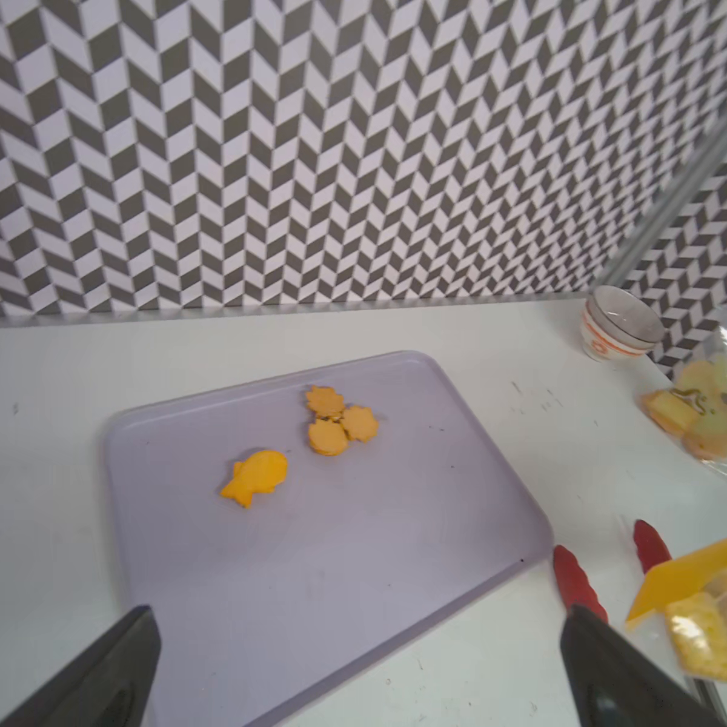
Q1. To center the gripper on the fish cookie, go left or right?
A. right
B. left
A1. B

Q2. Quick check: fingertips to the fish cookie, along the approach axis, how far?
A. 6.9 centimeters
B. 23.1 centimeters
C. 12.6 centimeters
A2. B

